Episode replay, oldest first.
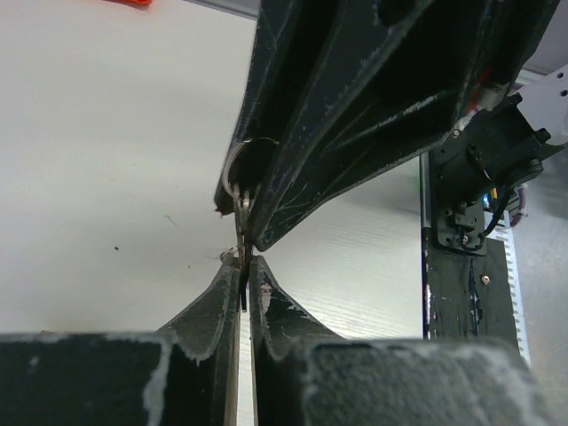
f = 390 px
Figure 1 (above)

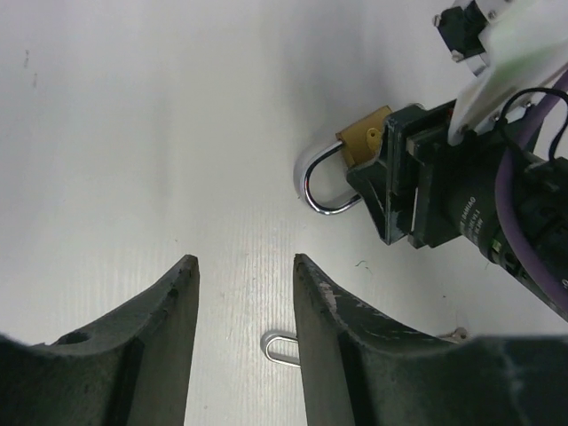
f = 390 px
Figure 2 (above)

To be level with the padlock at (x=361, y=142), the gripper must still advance 168 millimetres.
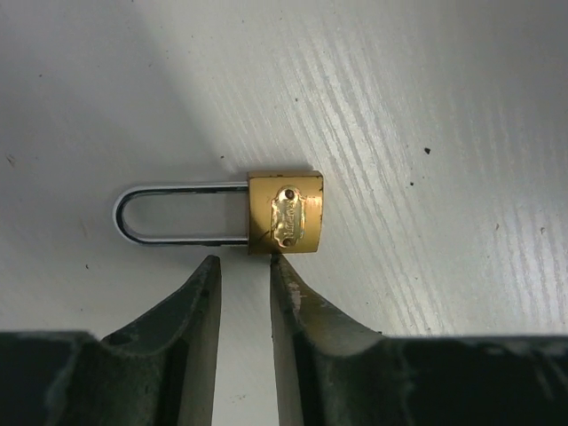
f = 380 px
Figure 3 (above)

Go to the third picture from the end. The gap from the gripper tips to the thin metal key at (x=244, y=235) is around 23 millimetres.
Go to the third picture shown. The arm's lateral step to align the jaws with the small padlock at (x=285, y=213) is 15 millimetres right.
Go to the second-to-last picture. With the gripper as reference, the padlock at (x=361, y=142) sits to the right.
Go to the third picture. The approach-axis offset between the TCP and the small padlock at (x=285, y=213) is 6 millimetres.
